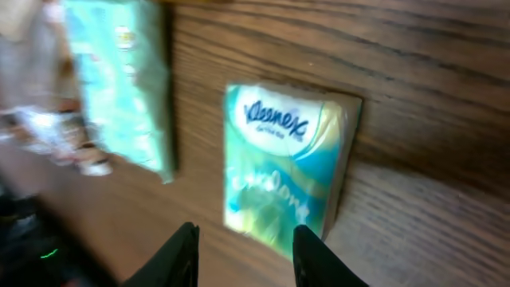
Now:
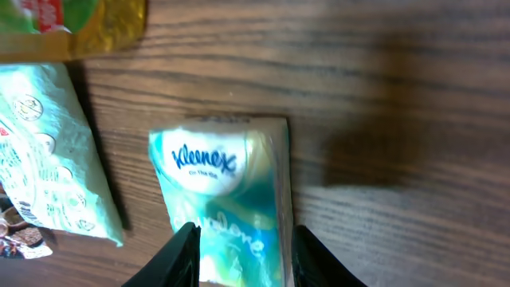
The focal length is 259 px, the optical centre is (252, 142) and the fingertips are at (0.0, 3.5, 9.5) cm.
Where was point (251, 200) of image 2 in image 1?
[311, 167]
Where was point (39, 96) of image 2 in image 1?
[136, 30]
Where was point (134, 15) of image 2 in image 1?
out of view
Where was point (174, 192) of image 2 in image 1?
[236, 143]
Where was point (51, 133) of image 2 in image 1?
[136, 67]
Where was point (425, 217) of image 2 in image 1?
[481, 232]
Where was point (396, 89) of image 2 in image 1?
[494, 92]
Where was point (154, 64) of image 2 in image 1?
[242, 20]
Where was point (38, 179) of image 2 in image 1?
[116, 106]
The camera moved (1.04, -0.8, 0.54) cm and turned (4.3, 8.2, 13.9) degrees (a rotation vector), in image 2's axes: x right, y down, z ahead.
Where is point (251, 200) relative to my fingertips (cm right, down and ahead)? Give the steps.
Match in image 1: (311, 167)
Lens distortion: small
Without the rotation = (311, 167) rotated by (-4.3, -8.2, -13.9) degrees = (280, 176)
Parallax in x = 280 - 251 = 29 px
Pixels from centre = 280 - 252 = 28 px
Depth = (focal length * move right - pixels from centre * move ahead) / parallax = (259 * 1.04 - 28 * 0.54) / 29 = (269.36 - 15.12) / 29 = 254.24 / 29 = 8.8 cm
Right of the camera = (x - centre x) * depth / focal length = (251 - 252) * 8.8 / 259 = 0.0 cm
Down from the camera = (y - centre y) * depth / focal length = (200 - 142) * 8.8 / 259 = 2.0 cm
Offset = (right, down, depth) - fingertips = (0.0, 2.0, 8.8) - (0.0, 3.5, 9.5) = (0.0, -1.5, -0.7) cm
Would the fingertips close on that exact spot? maybe
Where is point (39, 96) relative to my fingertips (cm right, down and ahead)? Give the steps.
Match in image 1: (136, 30)
Lens distortion: small
Without the rotation = (136, 30) rotated by (-4.3, -8.2, -13.9) degrees = (69, 81)
Parallax in x = 69 - 39 = 30 px
Pixels from centre = 69 - 252 = -183 px
Depth = (focal length * move right - pixels from centre * move ahead) / parallax = (259 * 1.04 - (-183) * 0.54) / 30 = (269.36 - (-98.82)) / 30 = 368.18 / 30 = 12.3 cm
Right of the camera ≈ -10.3 cm
Down from the camera ≈ -2.2 cm
Offset = (right, down, depth) - fingertips = (-10.3, -2.2, 12.3) - (0.0, 3.5, 9.5) = (-10.3, -5.7, 2.8) cm
Would the fingertips close on that exact spot? no
